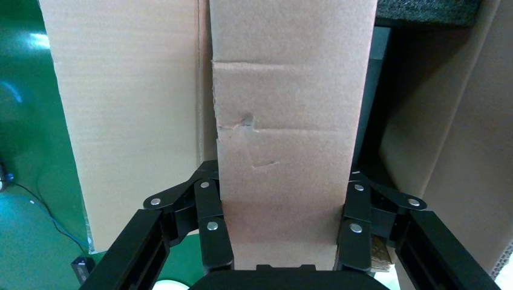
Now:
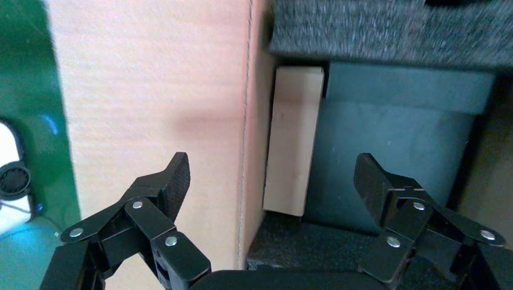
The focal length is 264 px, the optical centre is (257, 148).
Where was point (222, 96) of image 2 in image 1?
[177, 41]
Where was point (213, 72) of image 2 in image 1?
[168, 20]
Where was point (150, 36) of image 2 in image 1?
out of view
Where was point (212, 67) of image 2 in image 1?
[166, 15]
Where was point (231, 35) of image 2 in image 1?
out of view
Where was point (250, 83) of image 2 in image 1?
[200, 29]
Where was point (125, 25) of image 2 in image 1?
out of view
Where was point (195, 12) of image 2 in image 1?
out of view
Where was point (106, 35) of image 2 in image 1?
out of view
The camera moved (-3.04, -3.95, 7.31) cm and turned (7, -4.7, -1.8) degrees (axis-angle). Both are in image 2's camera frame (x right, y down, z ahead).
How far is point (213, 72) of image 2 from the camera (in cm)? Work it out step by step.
Match in image 1: (168, 20)
Lens distortion: small
Corrected for the turn = (168, 20) rotated by (-7, 4.7, 1.8) degrees = (198, 58)
Disparity in x = 198 − 213 = -15 px
Pixels from centre = 198 − 257 = -59 px
Depth = (focal length × move right − pixels from centre × move ahead) / disparity = (264 × (-3.04) − (-59) × 7.31) / (-15) = (-802.56 − (-431.29)) / (-15) = -371.27 / (-15) = 24.8 cm
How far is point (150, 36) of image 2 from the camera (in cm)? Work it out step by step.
Match in image 1: out of view, so can't triangulate
Estimated depth ≈ 22.1 cm
